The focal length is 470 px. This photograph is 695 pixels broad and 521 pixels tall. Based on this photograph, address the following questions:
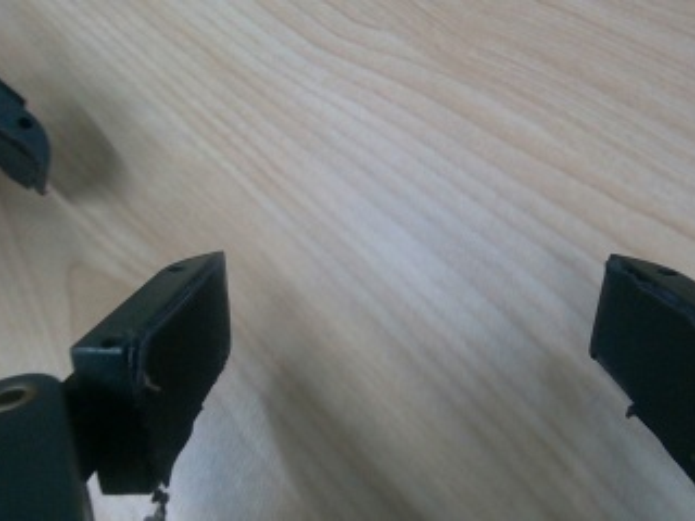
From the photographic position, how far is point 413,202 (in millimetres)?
136

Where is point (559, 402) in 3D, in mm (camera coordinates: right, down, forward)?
(48, 32, 106)

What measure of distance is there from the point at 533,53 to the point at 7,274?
18.0 cm

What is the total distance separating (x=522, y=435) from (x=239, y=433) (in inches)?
2.52

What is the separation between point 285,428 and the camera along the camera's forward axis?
11.0 cm

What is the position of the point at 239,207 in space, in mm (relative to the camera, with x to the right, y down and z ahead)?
(-32, -16, 141)

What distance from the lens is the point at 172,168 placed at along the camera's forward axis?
151 millimetres

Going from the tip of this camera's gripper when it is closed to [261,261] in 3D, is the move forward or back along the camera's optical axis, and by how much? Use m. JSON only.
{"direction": "forward", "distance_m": 0.020}

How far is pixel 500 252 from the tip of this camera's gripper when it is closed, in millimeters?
33

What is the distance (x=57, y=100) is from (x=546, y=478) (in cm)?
19.3

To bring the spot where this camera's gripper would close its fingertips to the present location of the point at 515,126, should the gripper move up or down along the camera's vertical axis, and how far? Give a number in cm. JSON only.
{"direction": "up", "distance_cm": 4.8}

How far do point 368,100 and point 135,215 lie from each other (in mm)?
82

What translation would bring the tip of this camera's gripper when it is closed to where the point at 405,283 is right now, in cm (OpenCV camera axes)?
(0.2, 0.0, 1.2)

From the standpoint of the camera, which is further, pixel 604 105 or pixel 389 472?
pixel 604 105

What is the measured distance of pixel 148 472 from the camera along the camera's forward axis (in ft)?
0.21

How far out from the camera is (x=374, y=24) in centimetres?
17.5

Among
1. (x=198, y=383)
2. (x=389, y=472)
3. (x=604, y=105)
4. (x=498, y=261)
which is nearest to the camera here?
(x=198, y=383)

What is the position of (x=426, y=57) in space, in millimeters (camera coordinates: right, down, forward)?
(28, -71, 164)

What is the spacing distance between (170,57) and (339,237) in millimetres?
104

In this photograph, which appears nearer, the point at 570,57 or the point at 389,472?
the point at 389,472

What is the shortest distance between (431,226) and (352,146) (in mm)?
38

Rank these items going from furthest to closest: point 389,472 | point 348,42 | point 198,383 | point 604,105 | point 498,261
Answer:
point 348,42 > point 604,105 > point 498,261 > point 389,472 > point 198,383

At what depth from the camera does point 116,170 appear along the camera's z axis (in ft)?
0.50

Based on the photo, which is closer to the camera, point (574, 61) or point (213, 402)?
point (213, 402)

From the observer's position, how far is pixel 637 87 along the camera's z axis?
148mm

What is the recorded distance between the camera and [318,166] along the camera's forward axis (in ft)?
0.48

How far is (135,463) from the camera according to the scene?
65 millimetres
